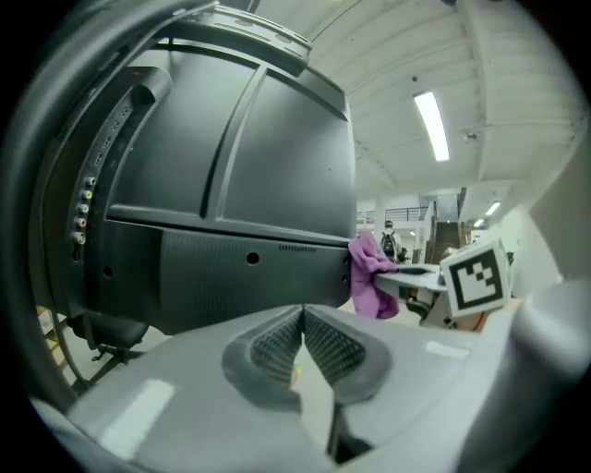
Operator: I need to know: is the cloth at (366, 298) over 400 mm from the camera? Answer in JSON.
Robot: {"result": false}
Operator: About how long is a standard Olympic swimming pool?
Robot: An Olympic swimming pool is 50 metres long.
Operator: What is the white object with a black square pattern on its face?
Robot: It is a cube-like block with a printed fiducial marker on it.
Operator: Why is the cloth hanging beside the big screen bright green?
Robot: It's purple, not green.
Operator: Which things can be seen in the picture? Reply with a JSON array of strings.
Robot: ["back of a flat-screen TV or monitor", "gripper jaws", "purple cloth", "marker cube", "ceiling lights", "staircase", "person with a backpack"]
